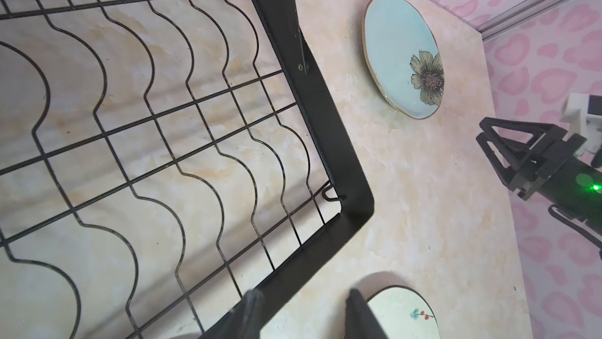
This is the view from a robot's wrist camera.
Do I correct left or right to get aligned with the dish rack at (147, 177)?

left

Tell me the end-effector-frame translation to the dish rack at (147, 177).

Left: 5.0 inches; down: 1.1 inches; forward: 4.9 inches

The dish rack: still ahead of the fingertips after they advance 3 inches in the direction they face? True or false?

True

